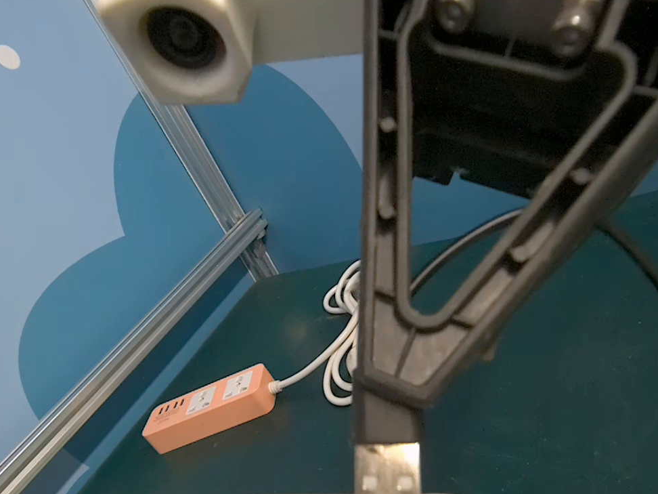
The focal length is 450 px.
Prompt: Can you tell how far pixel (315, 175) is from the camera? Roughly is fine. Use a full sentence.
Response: Pixel (315, 175) is at a depth of 685 millimeters.

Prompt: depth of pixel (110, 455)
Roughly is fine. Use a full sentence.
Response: The range from the camera to pixel (110, 455) is 524 millimeters.

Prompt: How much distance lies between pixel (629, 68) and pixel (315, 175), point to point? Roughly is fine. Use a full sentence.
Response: From pixel (629, 68) to pixel (315, 175) it is 619 millimeters.

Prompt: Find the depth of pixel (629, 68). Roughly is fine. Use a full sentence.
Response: Relative to the camera, pixel (629, 68) sits at a depth of 73 millimeters.

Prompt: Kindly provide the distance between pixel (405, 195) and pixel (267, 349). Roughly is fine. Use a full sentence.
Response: Measured in 3D, the distance from pixel (405, 195) to pixel (267, 349) is 504 millimeters.

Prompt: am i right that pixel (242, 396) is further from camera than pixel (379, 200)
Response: yes

